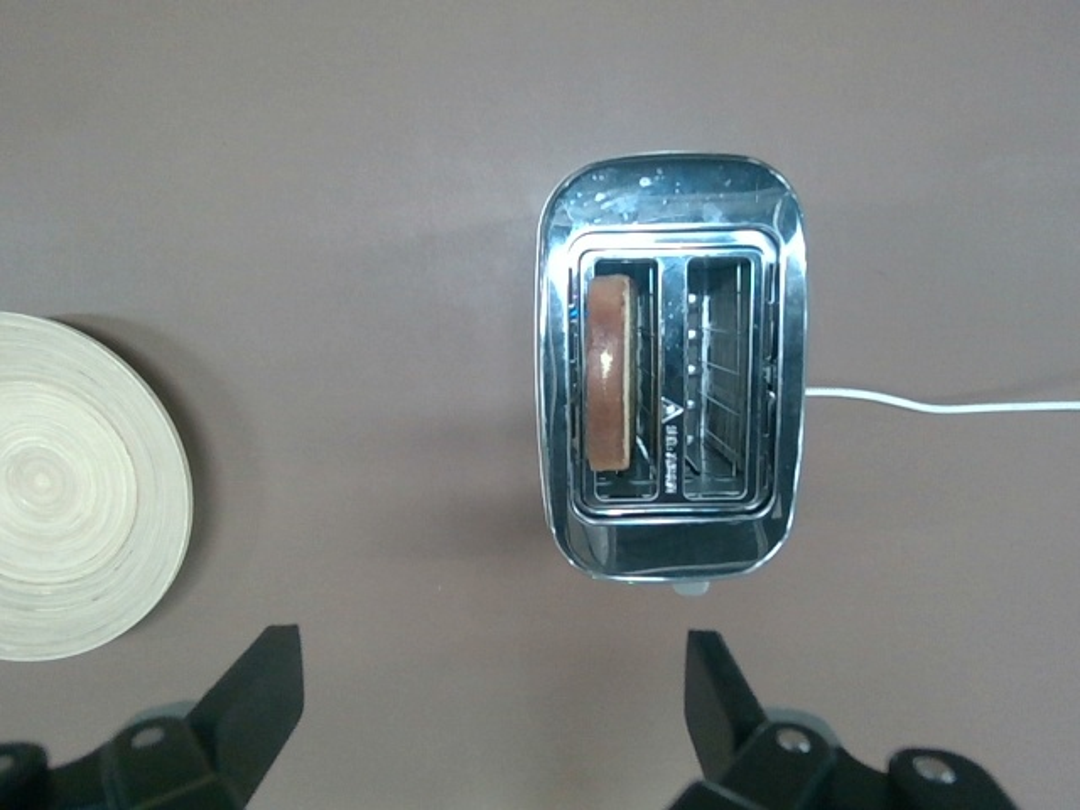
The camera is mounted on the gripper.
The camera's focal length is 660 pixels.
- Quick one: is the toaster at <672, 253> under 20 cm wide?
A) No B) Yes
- B)
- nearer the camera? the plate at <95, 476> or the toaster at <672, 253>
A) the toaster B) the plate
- A)
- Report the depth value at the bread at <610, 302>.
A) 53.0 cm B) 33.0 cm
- B)
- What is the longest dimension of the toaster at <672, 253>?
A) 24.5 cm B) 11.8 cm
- A)
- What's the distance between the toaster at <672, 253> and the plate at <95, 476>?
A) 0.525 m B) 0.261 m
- A)
